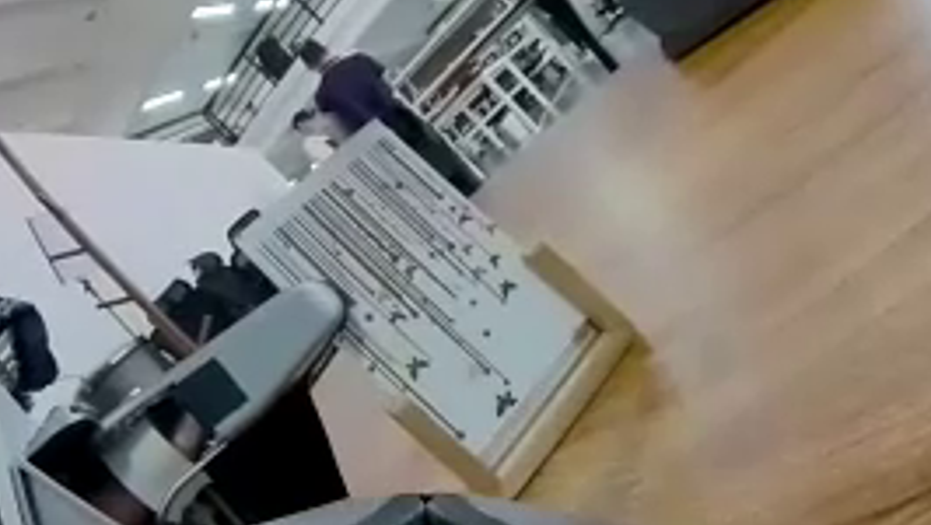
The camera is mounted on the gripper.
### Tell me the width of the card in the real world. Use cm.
8.1cm

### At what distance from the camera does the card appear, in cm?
22.7cm

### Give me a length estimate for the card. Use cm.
14.5cm

